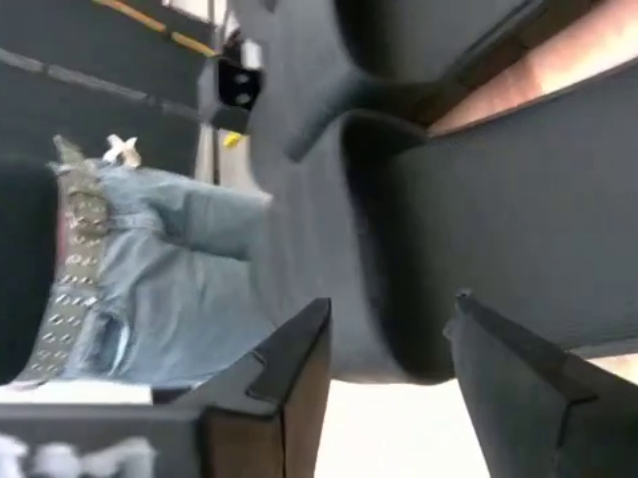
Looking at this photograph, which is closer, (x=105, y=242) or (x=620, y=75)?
(x=620, y=75)

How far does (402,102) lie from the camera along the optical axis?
0.657 ft

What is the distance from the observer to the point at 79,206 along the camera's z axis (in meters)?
0.597

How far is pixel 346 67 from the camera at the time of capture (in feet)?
0.636

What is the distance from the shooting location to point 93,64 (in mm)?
2000

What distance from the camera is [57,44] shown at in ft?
6.272

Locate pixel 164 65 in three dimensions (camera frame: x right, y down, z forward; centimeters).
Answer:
(-76.6, -86.1, 220.1)

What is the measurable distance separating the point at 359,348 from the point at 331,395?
12.0cm

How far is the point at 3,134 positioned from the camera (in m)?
1.793

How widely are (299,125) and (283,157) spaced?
0.032m

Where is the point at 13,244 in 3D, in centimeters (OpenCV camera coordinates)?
(-36.7, 0.7, 54.5)

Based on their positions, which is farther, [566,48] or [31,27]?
[31,27]

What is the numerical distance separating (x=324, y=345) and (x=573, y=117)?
130mm

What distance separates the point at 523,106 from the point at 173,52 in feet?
7.846

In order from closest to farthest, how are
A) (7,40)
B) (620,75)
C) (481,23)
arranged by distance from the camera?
1. (620,75)
2. (481,23)
3. (7,40)

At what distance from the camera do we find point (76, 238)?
58.5cm

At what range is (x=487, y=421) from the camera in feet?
0.268
